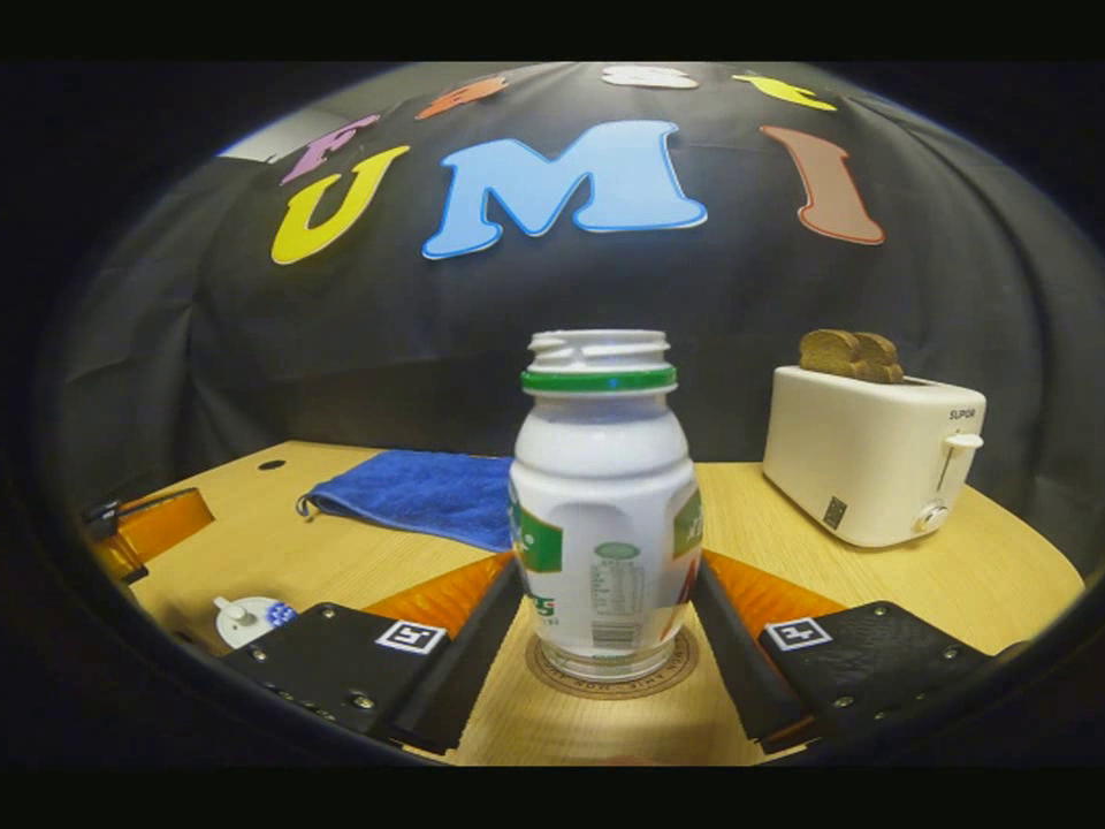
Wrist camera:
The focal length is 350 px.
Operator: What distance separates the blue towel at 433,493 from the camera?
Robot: roughly 29.9 centimetres
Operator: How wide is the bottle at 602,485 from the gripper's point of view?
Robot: roughly 5.8 centimetres
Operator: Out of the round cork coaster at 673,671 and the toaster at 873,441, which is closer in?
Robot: the round cork coaster
